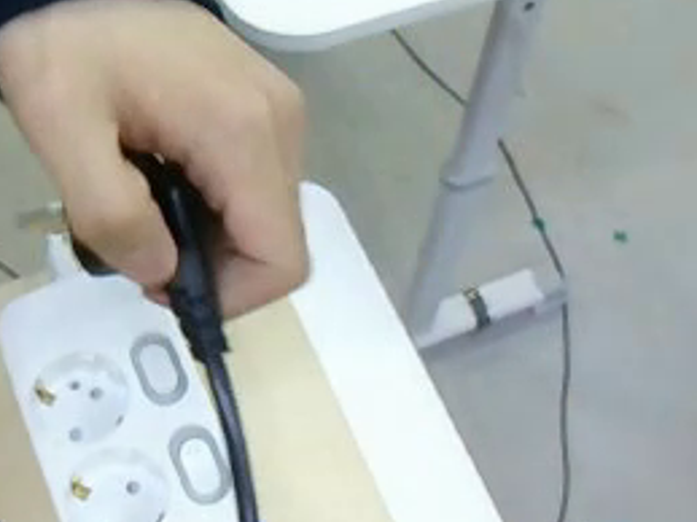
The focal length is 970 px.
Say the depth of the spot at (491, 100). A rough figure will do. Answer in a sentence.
The spot at (491, 100) is at a depth of 0.93 meters.
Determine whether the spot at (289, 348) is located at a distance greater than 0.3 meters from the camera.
Yes.
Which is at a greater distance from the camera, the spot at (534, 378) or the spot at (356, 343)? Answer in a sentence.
Of the spot at (534, 378) and the spot at (356, 343), the one farther from the camera is the spot at (534, 378).
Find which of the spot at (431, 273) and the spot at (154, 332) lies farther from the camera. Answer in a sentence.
Looking at the spot at (431, 273) and the spot at (154, 332), the one further back is the spot at (431, 273).
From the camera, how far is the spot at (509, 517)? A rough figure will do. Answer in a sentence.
From the lens, the spot at (509, 517) is about 1.34 meters away.
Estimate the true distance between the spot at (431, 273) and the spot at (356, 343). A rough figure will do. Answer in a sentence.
The spot at (356, 343) lies at a distance from the spot at (431, 273) of about 0.81 meters.
